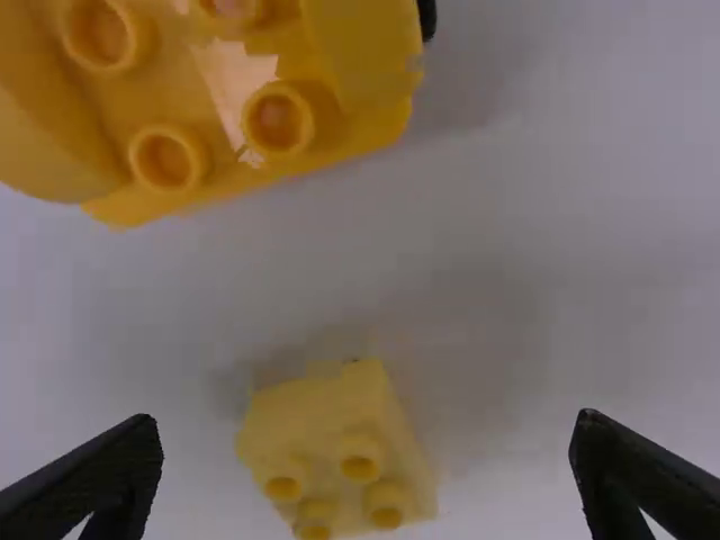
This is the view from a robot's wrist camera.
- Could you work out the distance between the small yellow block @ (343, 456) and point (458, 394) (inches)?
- 1.3 in
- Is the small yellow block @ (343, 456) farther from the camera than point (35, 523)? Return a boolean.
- True
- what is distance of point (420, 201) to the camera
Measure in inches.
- 3.3 in
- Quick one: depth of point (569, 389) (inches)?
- 4.3 in
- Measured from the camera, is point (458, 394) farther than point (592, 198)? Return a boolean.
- True
